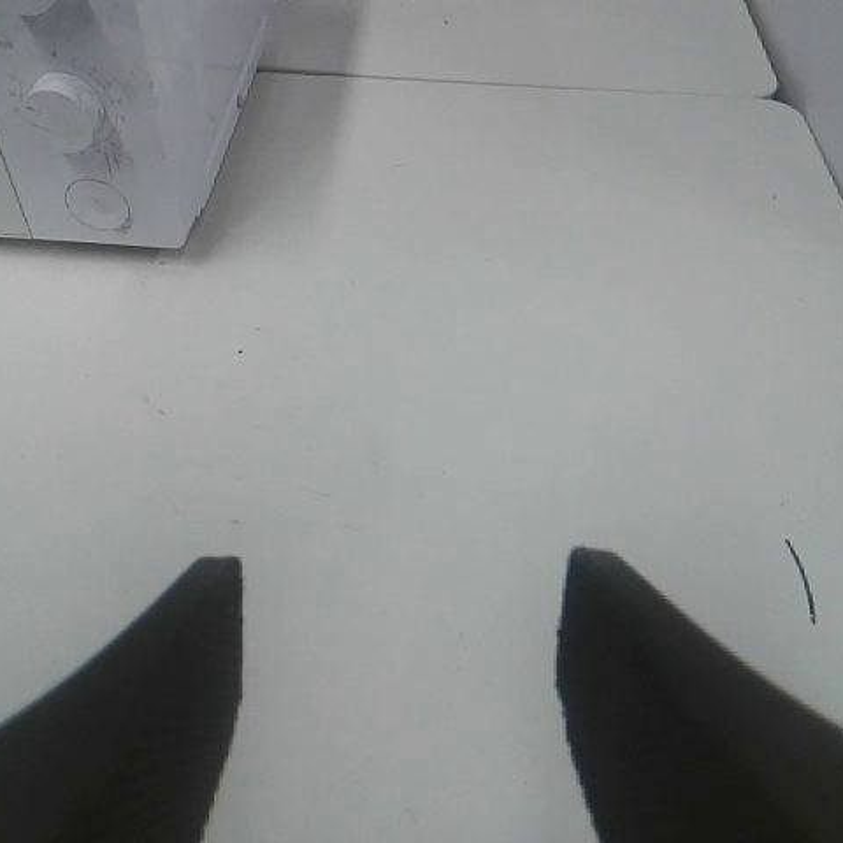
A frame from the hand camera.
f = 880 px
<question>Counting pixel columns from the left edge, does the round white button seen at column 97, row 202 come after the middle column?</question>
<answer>No.</answer>
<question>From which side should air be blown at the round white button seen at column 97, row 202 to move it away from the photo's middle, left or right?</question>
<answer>Right.</answer>
